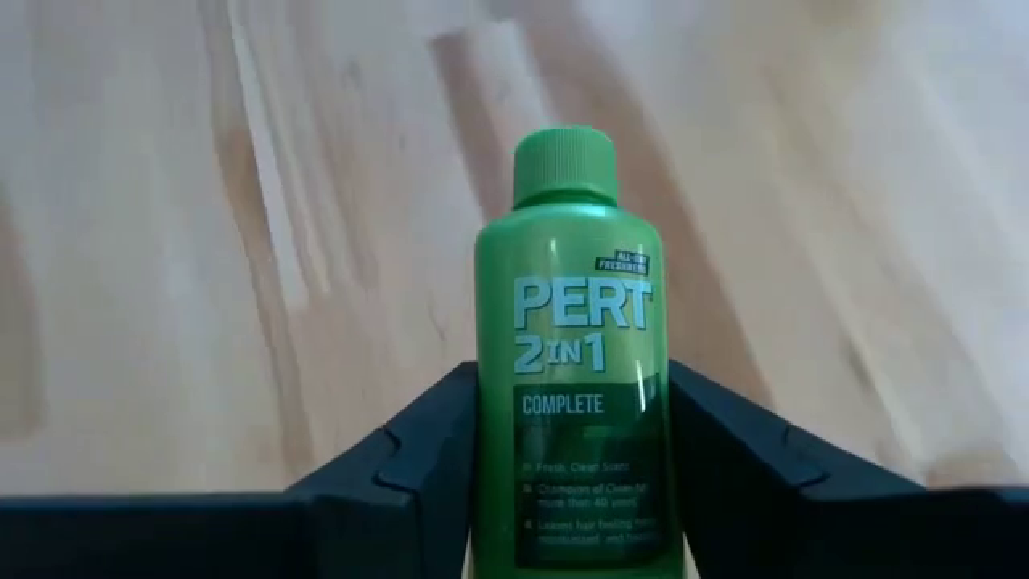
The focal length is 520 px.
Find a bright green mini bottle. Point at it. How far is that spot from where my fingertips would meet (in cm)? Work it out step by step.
Where the fingertips would meet: at (575, 376), depth ≈ 10.9 cm
Bright green mini bottle: at (573, 468), depth ≈ 7.9 cm
Forward = object depth - fingertip depth = 7.9 - 10.9 = -3.0 cm
Right of the fingertips ≈ -0.3 cm
Down from the fingertips ≈ 0.9 cm
Straight-line distance = √(forward² + right² + down²) = √((-3.0)² + (-0.3)² + 0.9²) = 3.1 cm
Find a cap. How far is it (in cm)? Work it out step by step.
Location: (566, 160)
Edge pixels: (514, 166), (615, 164)
Size in pixels = √((615 - 514)² + (166 - 164)²) = 101 px
Real size ≈ 2.0 cm
Distance = focal length · real size / size in pixels = 520 · 2.0 / 101 = 10.3 cm
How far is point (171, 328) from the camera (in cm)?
19.1
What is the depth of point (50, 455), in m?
0.18
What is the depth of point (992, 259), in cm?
21.7
